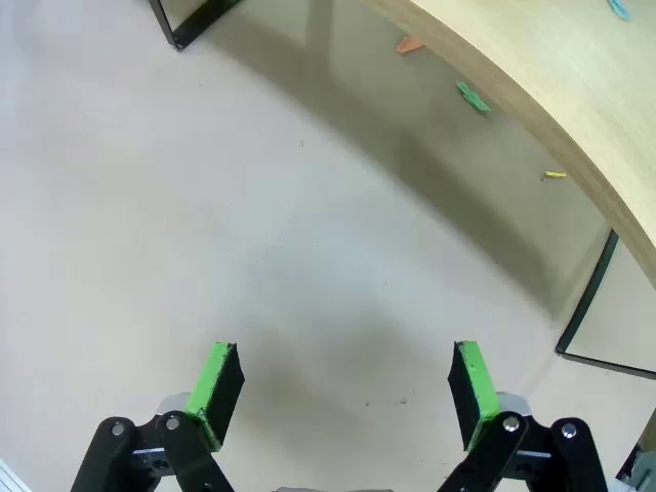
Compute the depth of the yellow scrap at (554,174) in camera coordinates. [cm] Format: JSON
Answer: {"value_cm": 26.8}
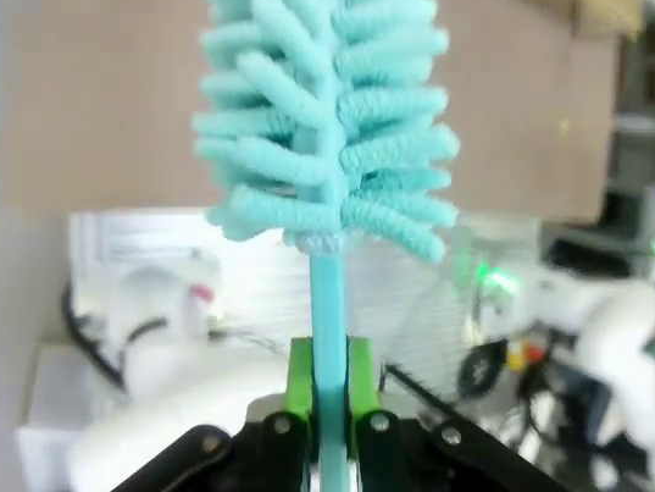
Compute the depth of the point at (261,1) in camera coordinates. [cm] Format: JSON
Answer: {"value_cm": 8.9}
